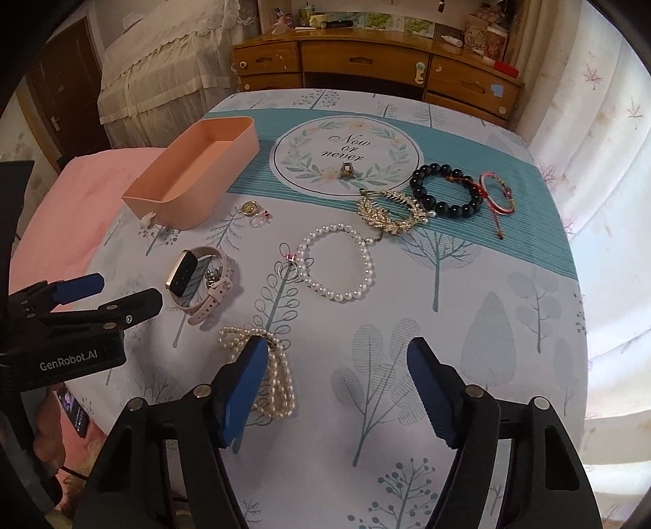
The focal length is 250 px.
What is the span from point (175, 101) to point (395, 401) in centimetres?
156.9

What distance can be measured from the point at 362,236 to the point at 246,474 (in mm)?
242

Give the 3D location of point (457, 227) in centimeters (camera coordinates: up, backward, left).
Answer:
(5.8, -24.8, -13.4)

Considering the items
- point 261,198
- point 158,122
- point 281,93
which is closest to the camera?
point 261,198

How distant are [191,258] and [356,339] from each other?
0.567ft

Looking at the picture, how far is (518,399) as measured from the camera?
163mm

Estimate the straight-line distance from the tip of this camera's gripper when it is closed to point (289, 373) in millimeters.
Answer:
78

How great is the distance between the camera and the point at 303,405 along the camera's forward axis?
17.4cm

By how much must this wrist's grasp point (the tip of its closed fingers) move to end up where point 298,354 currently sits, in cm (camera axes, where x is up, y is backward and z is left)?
(-2.3, -6.3, 3.2)

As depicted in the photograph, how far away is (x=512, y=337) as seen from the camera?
191mm

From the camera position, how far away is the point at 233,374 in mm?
83

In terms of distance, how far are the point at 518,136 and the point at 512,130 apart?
0.439 meters

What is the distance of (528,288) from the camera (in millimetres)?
213

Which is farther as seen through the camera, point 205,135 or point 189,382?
point 205,135

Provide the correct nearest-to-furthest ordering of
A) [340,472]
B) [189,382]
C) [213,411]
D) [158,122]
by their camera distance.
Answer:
[213,411]
[340,472]
[189,382]
[158,122]

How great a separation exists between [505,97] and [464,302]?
94.0 cm

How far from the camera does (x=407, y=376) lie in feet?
0.598

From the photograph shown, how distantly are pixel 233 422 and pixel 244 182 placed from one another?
0.288 m

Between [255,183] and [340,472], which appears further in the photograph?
[255,183]

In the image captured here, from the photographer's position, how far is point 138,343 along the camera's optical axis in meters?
0.193

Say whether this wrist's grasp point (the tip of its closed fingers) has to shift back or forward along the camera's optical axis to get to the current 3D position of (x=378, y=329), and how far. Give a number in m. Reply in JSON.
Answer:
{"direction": "forward", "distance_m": 0.071}

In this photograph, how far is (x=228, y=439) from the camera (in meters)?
0.063

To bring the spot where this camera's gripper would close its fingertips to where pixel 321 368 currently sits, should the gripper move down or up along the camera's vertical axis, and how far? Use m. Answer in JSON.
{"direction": "down", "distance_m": 0.033}

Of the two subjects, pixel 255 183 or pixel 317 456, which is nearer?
pixel 317 456

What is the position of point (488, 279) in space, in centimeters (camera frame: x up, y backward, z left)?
(0.0, -21.9, -15.4)

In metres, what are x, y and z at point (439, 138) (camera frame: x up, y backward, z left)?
(0.230, -0.334, -0.167)

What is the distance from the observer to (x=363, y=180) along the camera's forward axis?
28.1 cm
